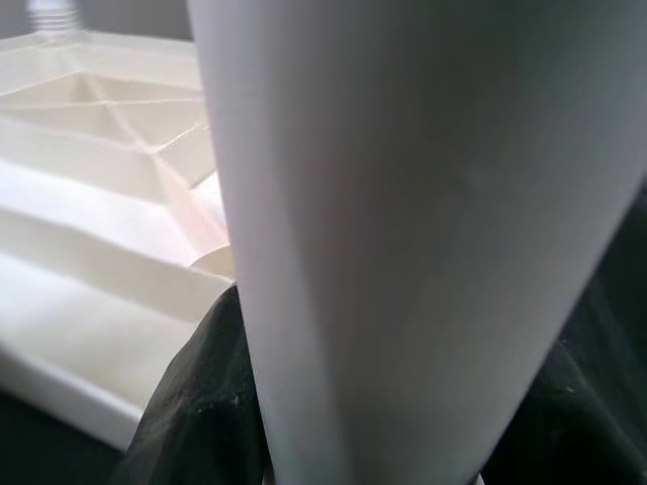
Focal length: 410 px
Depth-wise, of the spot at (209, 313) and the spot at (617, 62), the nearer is the spot at (617, 62).
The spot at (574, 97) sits 4.5 cm from the camera.
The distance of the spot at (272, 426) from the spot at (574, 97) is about 5.9 cm.
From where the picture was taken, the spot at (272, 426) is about 6.1 cm away.
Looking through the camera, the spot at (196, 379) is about 5.7 cm away.
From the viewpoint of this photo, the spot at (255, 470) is 6.1 cm away.
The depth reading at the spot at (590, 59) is 4.3 cm.
